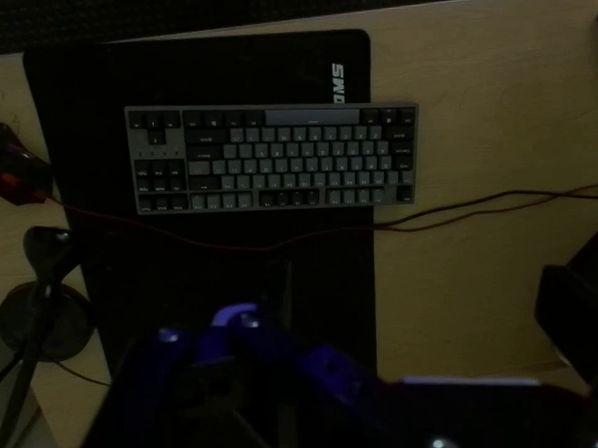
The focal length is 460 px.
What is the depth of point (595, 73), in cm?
60.7
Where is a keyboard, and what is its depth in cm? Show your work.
Location: (287, 156)
Endpoints: (130, 160), (415, 156)
Span in the image = sqrt((415 - 130)^2 + (160 - 156)^2) = 285 px
True span: about 35.8 cm
Depth = focal length * true span / span in the image = 460 * 35.8 / 285 = 57.8 cm
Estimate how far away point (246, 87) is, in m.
0.562
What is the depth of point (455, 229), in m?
0.666
